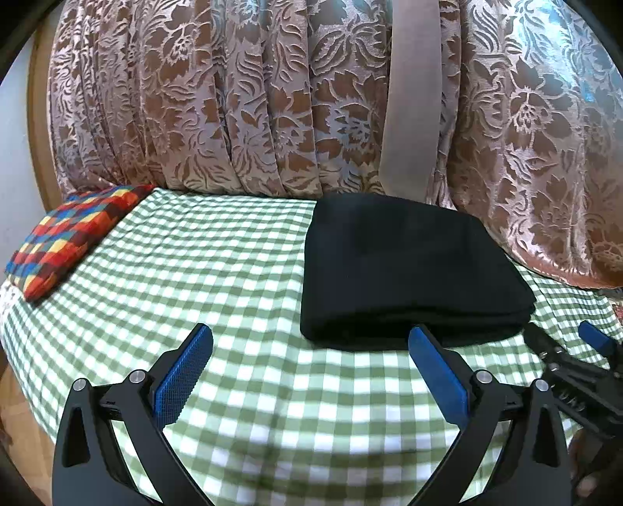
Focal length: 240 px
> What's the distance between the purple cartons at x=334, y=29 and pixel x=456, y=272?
I can't find the purple cartons in this picture.
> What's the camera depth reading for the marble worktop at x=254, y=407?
The camera can't see the marble worktop from here.
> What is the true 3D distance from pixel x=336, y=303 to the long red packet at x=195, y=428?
I can't tell, because I don't see any long red packet.
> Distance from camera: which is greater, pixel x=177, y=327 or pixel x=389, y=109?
Pixel x=389, y=109
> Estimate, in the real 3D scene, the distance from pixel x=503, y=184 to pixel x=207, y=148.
About 59.3 cm
